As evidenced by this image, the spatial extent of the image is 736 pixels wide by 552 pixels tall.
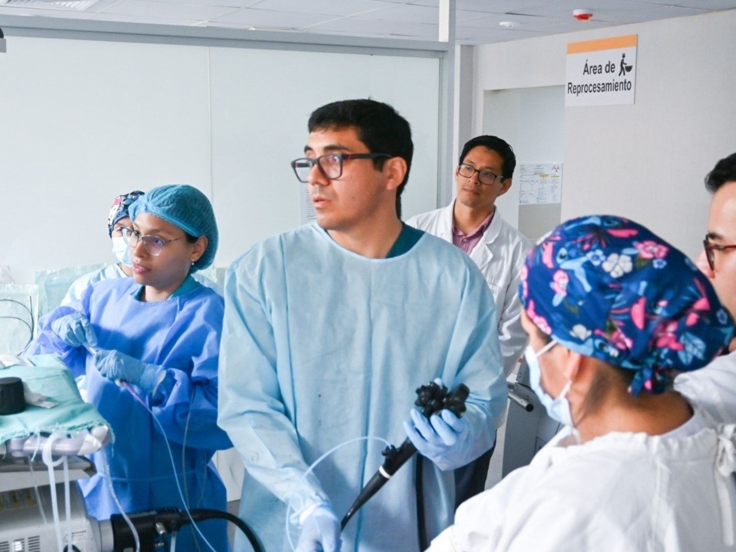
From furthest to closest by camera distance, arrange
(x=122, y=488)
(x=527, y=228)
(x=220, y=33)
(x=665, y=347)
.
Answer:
(x=527, y=228) → (x=220, y=33) → (x=122, y=488) → (x=665, y=347)

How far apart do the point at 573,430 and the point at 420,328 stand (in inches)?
24.0

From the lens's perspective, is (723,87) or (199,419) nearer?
(199,419)

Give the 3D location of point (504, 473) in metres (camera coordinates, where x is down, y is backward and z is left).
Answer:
(0.75, -2.89, -0.51)

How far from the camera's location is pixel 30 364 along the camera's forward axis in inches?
52.6

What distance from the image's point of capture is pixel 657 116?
5.31 m

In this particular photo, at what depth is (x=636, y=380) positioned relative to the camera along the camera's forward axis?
2.68 ft

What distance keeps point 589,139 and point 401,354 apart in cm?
488

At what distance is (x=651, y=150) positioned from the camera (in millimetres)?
5392

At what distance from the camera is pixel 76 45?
2.29 m

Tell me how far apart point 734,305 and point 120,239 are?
171cm

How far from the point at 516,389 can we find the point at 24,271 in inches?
62.7

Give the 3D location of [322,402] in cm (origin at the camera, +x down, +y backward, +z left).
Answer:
(24, -144, 9)

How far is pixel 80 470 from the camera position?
1.07 meters

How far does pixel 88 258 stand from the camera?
2.44m

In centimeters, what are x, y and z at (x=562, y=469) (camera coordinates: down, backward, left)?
(21, -82, -21)

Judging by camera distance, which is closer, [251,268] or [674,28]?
[251,268]

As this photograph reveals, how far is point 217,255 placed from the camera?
8.65 feet

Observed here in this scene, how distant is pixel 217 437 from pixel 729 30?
4447 mm

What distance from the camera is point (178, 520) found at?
124 centimetres

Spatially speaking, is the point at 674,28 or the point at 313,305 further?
the point at 674,28

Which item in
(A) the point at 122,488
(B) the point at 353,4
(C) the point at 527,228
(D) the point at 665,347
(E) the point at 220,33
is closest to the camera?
(D) the point at 665,347

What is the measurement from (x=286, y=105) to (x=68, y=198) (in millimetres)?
787
